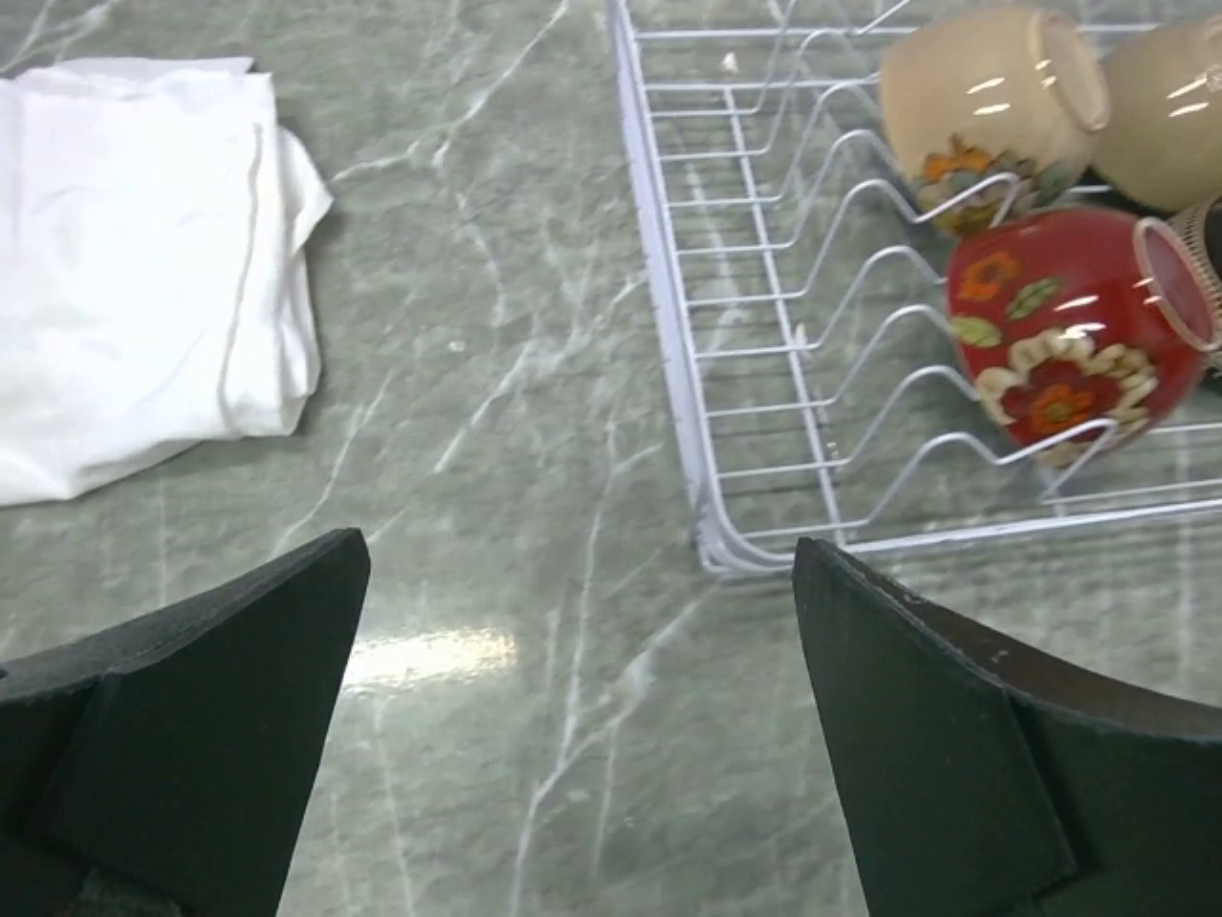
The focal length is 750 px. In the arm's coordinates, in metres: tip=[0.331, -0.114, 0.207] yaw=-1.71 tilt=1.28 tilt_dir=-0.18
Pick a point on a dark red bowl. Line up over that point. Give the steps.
Dark red bowl: at (1083, 323)
Where the gripper would land: (544, 672)
Error right in the image ≈ 0.196 m
Error up in the image ≈ 0.117 m
Image right, in the arm's axes = (cos(yaw), sin(yaw)) = (cos(-1.71), sin(-1.71)) = (-0.139, -0.990)
Image up, in the arm's axes = (-sin(yaw), cos(yaw)) = (0.990, -0.139)
Move = error right * image right + error up * image up = 0.196 * (-0.139, -0.990) + 0.117 * (0.990, -0.139) = (0.089, -0.210) m
New position = tip + move = (0.331, -0.114) + (0.089, -0.210) = (0.420, -0.324) m
Distance to move = sqrt(0.089^2 + (-0.210)^2) = 0.228 m
Lined up already (within 0.02 m)? 0.228 >= 0.02, so no
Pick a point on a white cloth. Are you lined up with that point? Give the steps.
White cloth: at (163, 209)
Where the gripper would land: (544, 672)
Error right in the image ≈ -0.186 m
Error up in the image ≈ 0.199 m
Image right, in the arm's axes = (cos(yaw), sin(yaw)) = (cos(-1.71), sin(-1.71)) = (-0.139, -0.990)
Image up, in the arm's axes = (-sin(yaw), cos(yaw)) = (0.990, -0.139)
Move = error right * image right + error up * image up = -0.186 * (-0.139, -0.990) + 0.199 * (0.990, -0.139) = (0.223, 0.156) m
New position = tip + move = (0.331, -0.114) + (0.223, 0.156) = (0.554, 0.042) m
Distance to move = sqrt(0.223^2 + 0.156^2) = 0.272 m
Lined up (within 0.02 m)? 0.272 >= 0.02, so no
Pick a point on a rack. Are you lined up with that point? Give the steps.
Rack: at (829, 419)
Where the gripper would land: (544, 672)
Error right in the image ≈ 0.139 m
Error up in the image ≈ 0.126 m
Image right, in the arm's axes = (cos(yaw), sin(yaw)) = (cos(-1.71), sin(-1.71)) = (-0.139, -0.990)
Image up, in the arm's axes = (-sin(yaw), cos(yaw)) = (0.990, -0.139)
Move = error right * image right + error up * image up = 0.139 * (-0.139, -0.990) + 0.126 * (0.990, -0.139) = (0.105, -0.155) m
New position = tip + move = (0.331, -0.114) + (0.105, -0.155) = (0.436, -0.269) m
Distance to move = sqrt(0.105^2 + (-0.155)^2) = 0.187 m
Lined up (within 0.02 m)? 0.187 >= 0.02, so no
